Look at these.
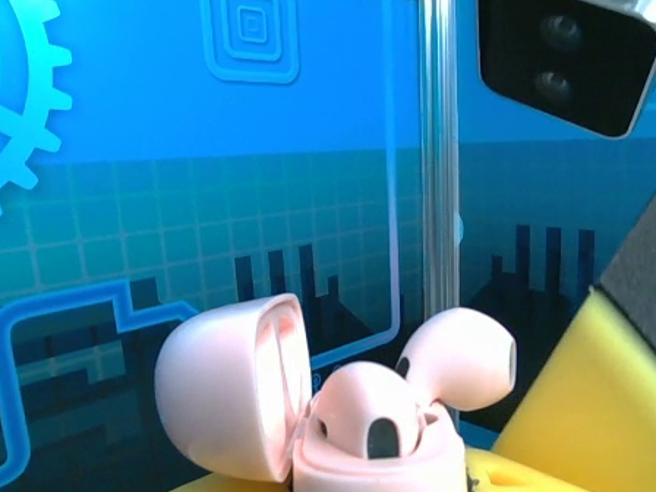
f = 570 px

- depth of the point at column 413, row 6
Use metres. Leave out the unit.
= 0.755
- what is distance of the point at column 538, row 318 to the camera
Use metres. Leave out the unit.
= 0.726
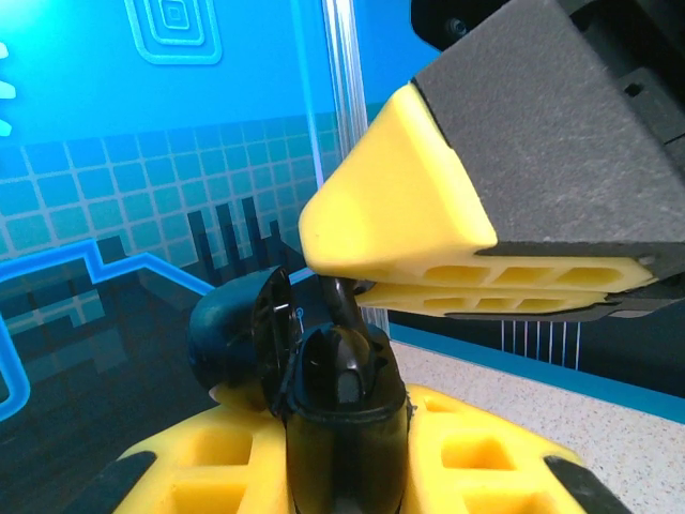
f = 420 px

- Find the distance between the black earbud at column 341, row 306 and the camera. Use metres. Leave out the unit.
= 0.081
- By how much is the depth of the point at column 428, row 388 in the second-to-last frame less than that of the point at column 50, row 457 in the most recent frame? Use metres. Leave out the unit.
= 0.373
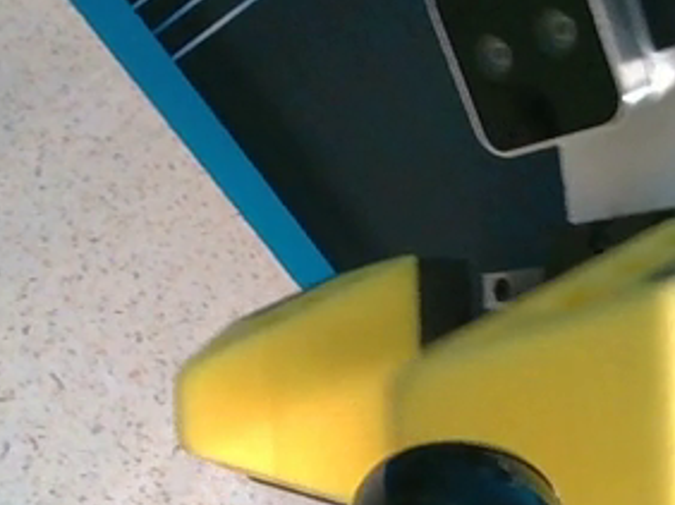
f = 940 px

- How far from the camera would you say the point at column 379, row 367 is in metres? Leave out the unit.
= 0.186
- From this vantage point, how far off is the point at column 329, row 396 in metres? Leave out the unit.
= 0.180
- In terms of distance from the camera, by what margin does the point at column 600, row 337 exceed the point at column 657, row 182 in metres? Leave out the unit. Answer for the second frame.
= 0.512
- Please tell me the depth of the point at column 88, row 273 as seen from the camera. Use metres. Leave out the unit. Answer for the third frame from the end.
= 0.521
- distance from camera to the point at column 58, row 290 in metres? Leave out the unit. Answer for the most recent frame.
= 0.418
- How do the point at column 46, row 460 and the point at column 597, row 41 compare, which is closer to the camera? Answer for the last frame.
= point at column 597, row 41
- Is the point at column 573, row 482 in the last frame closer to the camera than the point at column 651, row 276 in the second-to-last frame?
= No.
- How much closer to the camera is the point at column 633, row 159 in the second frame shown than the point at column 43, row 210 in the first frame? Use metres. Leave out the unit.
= 0.432
